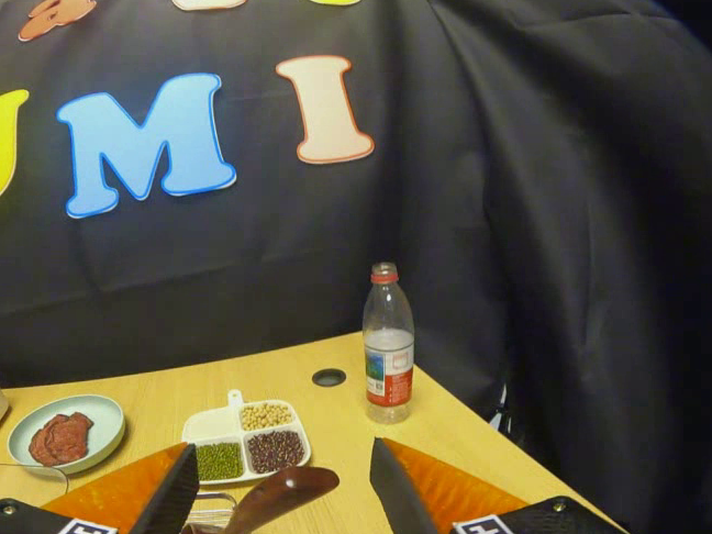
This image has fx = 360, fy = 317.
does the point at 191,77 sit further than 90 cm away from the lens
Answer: nope
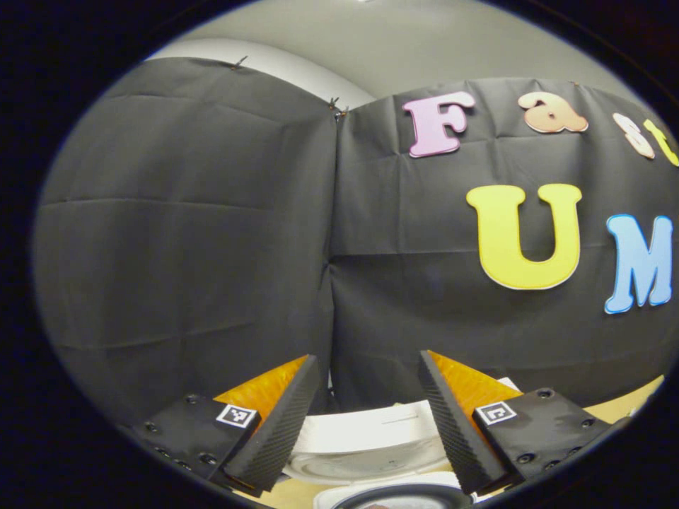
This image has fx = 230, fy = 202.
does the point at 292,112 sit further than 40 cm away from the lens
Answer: yep
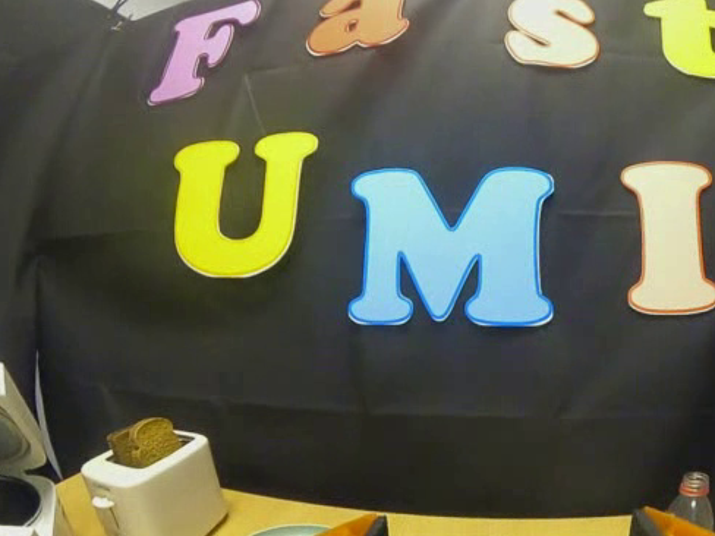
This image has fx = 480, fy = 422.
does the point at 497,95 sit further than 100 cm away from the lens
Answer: nope
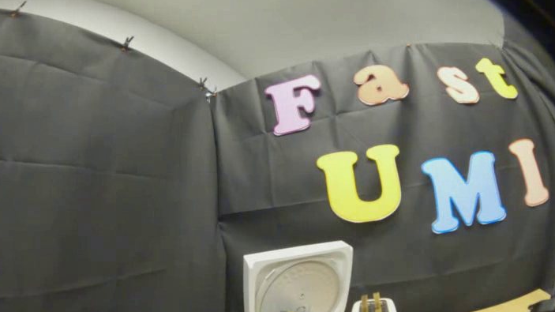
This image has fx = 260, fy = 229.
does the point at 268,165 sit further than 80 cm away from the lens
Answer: yep
